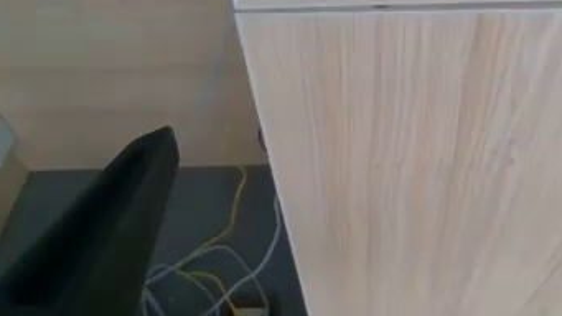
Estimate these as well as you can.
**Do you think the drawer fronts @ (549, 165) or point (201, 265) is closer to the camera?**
The drawer fronts @ (549, 165)

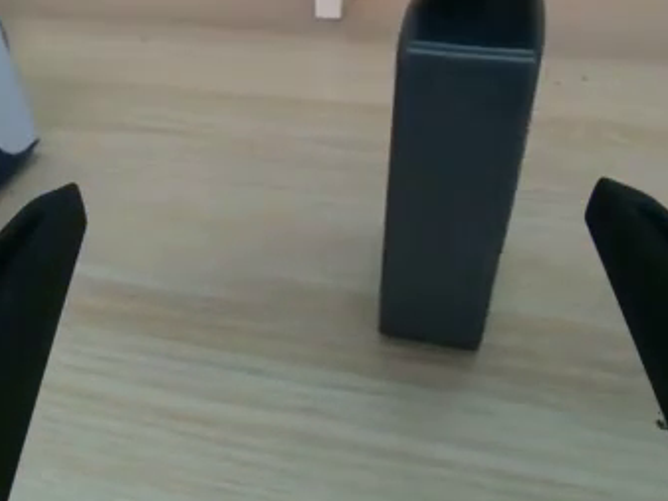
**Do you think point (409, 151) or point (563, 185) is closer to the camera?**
Point (409, 151)

